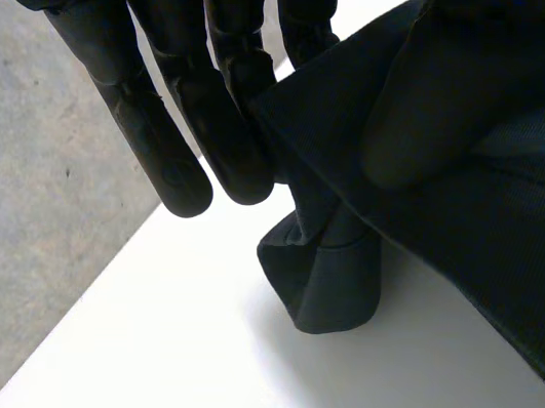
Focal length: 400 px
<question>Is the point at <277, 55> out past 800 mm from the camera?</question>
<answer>no</answer>
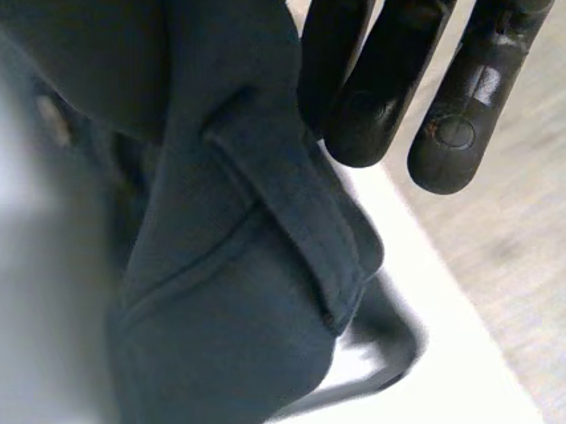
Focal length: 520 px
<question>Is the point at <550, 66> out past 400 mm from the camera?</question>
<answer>yes</answer>
